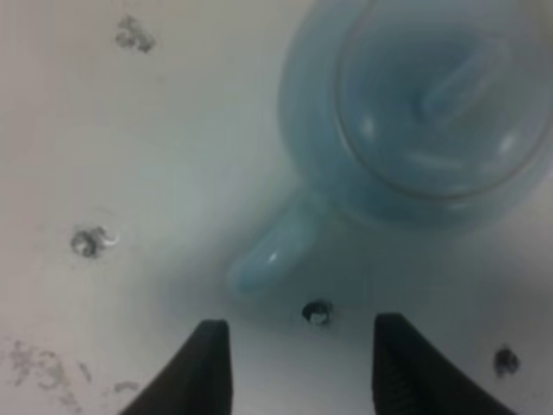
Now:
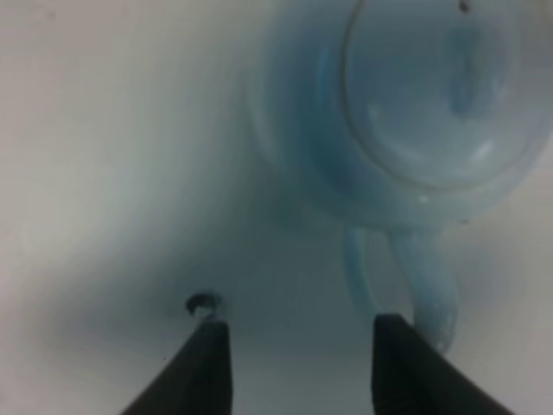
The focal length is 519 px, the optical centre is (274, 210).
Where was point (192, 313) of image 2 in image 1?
[308, 319]
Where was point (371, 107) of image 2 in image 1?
[452, 111]
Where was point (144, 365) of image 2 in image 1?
[270, 368]
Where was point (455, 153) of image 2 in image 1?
[547, 143]
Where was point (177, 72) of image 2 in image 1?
[269, 109]
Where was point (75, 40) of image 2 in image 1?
[184, 97]
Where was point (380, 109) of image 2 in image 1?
[462, 111]
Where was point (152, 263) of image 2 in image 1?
[266, 278]
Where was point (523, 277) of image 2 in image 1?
out of view
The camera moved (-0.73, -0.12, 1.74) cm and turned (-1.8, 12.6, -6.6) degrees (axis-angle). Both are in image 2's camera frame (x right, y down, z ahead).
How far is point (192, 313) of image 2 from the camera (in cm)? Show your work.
Match in image 1: (308, 319)
Lens distortion: small
With the camera's turn undone = (308, 319) rotated by (1.8, -12.6, 6.6) degrees = (182, 300)
Disparity in y = 300 - 313 = -13 px
Pixels from centre = 300 - 210 = 90 px
Depth = (focal length * move down - pixels from centre * move ahead) / disparity = (519 * (-0.12) - 90 * 1.74) / (-13) = (-62.28 - 156.6) / (-13) = -218.88 / (-13) = 16.8 cm
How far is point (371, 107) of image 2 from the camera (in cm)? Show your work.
Match in image 1: (452, 111)
Lens distortion: small
With the camera's turn undone = (452, 111) rotated by (1.8, -12.6, 6.6) degrees = (343, 113)
Disparity in x = 343 - 371 = -28 px
Pixels from centre = 343 - 274 = 69 px
Depth = (focal length * move right - pixels from centre * move ahead) / disparity = (519 * (-0.73) - 69 * 1.74) / (-28) = (-378.87 - 120.06) / (-28) = -498.93 / (-28) = 17.8 cm
